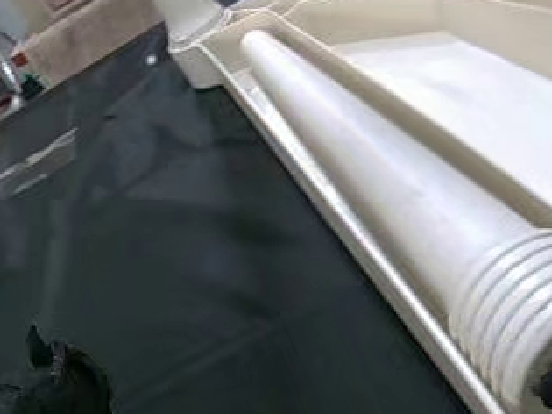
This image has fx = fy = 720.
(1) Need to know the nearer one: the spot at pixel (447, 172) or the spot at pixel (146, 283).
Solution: The spot at pixel (447, 172).
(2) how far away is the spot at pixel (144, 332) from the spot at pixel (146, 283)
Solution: 4.0 centimetres.
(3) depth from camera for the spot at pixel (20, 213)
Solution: 53.7 centimetres.
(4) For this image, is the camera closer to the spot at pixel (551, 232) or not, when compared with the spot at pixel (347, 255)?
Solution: Yep.
